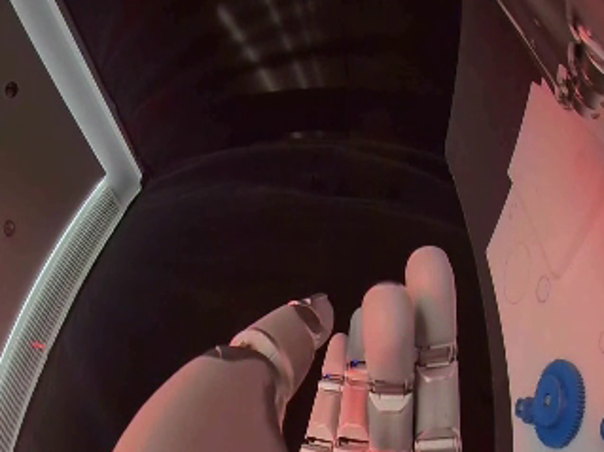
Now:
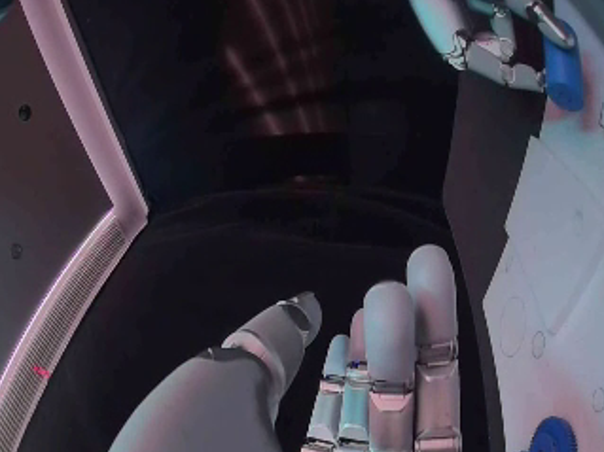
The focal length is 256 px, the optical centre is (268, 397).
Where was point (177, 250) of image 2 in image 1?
[172, 213]
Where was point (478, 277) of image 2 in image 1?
[481, 227]
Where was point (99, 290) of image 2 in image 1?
[95, 260]
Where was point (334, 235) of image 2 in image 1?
[333, 190]
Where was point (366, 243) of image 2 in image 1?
[366, 197]
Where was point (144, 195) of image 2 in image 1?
[137, 160]
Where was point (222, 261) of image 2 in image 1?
[219, 220]
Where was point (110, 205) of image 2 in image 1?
[103, 173]
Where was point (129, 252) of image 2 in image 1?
[124, 219]
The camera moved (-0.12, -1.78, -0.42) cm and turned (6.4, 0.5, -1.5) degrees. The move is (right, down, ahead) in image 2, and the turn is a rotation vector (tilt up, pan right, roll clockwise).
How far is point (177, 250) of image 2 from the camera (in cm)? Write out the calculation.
In image 1: (172, 213)
Lens distortion: too large to triangulate
Depth by eye ≈ 103.3 cm
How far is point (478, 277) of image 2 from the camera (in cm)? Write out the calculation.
In image 1: (481, 227)
Lens distortion: too large to triangulate
Depth by eye ≈ 32.2 cm
